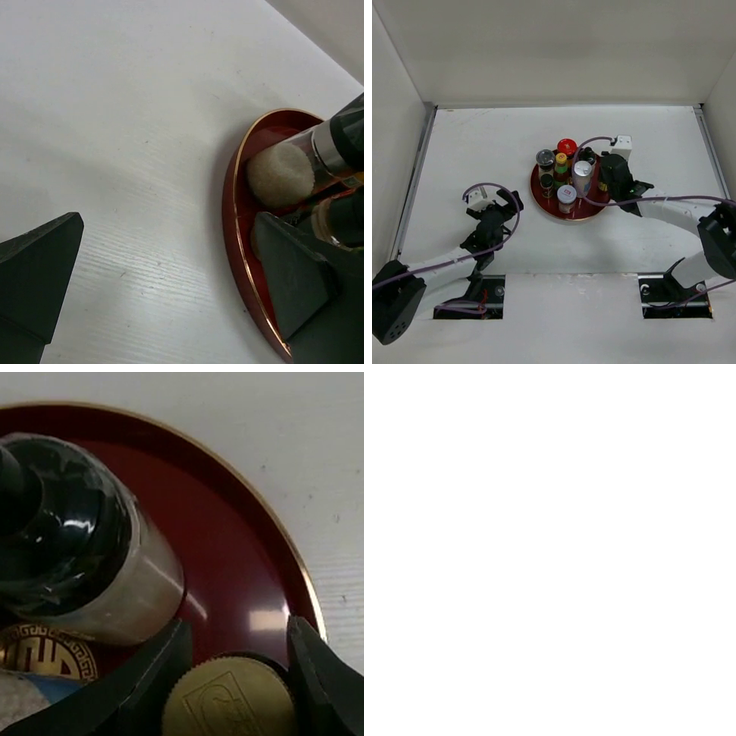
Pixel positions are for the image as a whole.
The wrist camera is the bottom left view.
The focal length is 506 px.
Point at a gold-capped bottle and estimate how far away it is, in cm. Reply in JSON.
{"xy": [228, 727], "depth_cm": 9.7}
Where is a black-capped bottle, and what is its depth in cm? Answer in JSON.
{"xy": [49, 534], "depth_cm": 15.1}
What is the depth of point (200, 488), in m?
0.280
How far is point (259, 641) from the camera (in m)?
0.256
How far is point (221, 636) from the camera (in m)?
0.259
